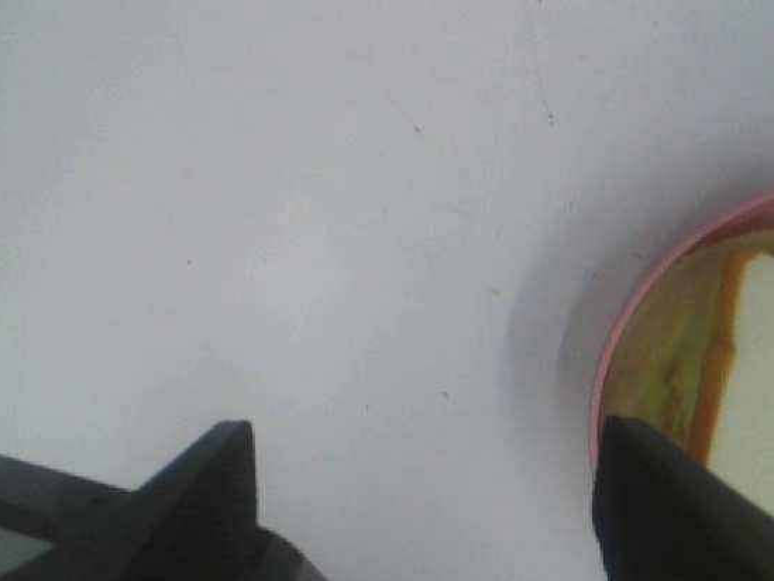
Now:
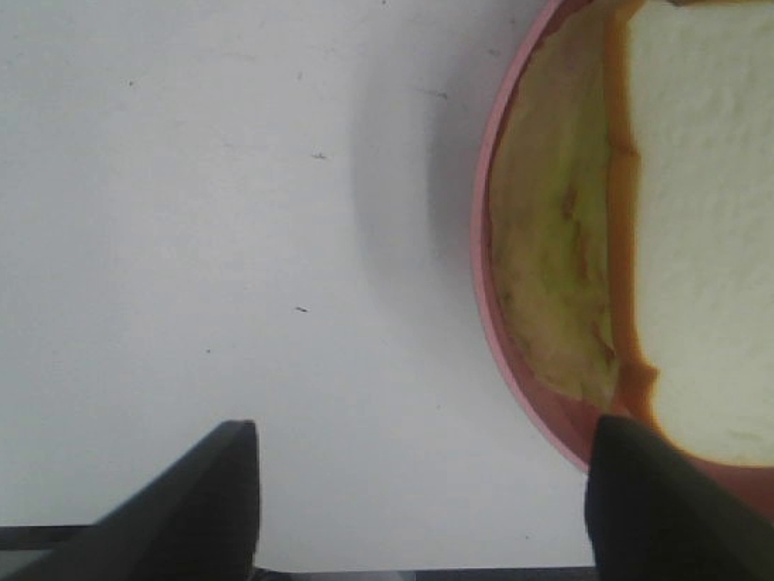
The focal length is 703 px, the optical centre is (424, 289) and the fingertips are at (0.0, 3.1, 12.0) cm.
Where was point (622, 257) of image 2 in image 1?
[706, 415]
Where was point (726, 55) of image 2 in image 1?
out of view
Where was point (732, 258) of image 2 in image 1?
out of view
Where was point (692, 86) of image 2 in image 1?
out of view
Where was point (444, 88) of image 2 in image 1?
[596, 269]
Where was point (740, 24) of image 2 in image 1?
out of view
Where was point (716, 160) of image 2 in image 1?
out of view
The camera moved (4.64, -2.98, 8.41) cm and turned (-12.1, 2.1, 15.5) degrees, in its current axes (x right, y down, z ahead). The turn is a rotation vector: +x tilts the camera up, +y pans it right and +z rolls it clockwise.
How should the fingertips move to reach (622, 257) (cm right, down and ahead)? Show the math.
In image 1: (706, 415)
Lens distortion: small
With the camera's turn undone = (706, 415) rotated by (12.1, -2.1, -15.5) degrees = (679, 191)
Disparity in y = 191 - 257 = -66 px
Pixels from centre = 191 - 289 = -98 px
Depth = (focal length * move down - pixels from centre * move ahead) / disparity = (703 * (-2.98) - (-98) * 8.41) / (-66) = (-2094.94 - (-824.18)) / (-66) = -1270.76 / (-66) = 19.3 cm
Right of the camera = (x - centre x) * depth / focal length = (622 - 424) * 19.3 / 703 = 5.4 cm
Down from the camera = (y - centre y) * depth / focal length = (257 - 289) * 19.3 / 703 = -0.9 cm
From the fingertips = (right, down, depth) - fingertips = (5.4, -0.9, 19.3) - (0.0, 3.1, 12.0) = (5.4, -4.0, 7.3) cm
Between the fingers? no
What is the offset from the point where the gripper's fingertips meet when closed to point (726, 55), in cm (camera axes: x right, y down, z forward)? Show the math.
In image 1: out of view, so can't triangulate
Depth ~ 17.9 cm
Right of the camera = (x - centre x) * depth / focal length = (726 - 424) * 17.9 / 703 = 7.7 cm
Down from the camera = (y - centre y) * depth / focal length = (55 - 289) * 17.9 / 703 = -6.0 cm
From the fingertips = (right, down, depth) - fingertips = (7.7, -6.0, 17.9) - (0.0, 3.1, 12.0) = (7.7, -9.1, 5.9) cm
Between the fingers? no
